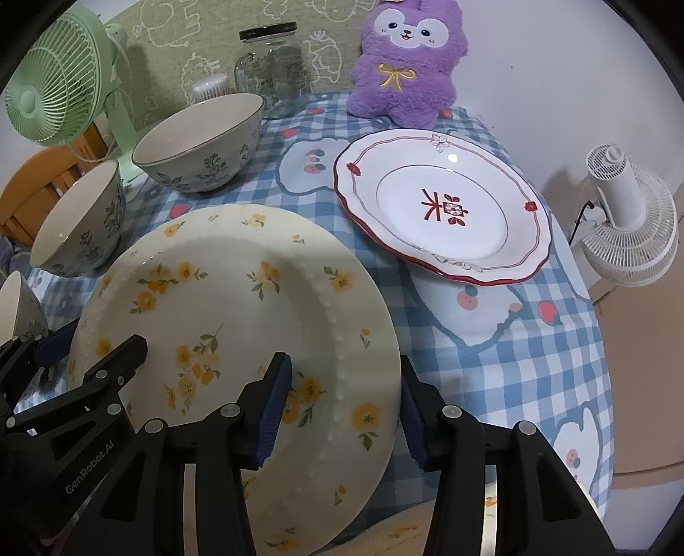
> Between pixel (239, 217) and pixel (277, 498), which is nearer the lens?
Pixel (277, 498).
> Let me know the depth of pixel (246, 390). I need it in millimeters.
About 88 millimeters.
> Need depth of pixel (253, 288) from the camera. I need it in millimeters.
About 142 millimeters.
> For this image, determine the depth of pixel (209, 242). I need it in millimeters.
About 142 millimeters.
